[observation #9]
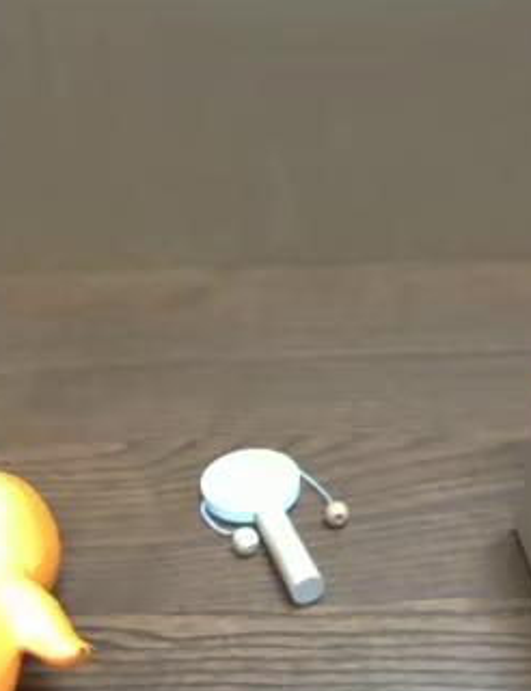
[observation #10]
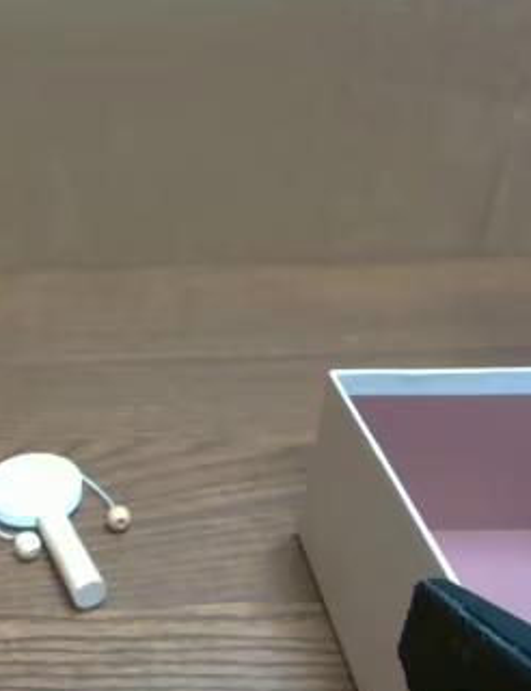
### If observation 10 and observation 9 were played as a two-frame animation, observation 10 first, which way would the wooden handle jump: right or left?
right

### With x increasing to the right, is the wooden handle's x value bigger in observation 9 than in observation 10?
yes

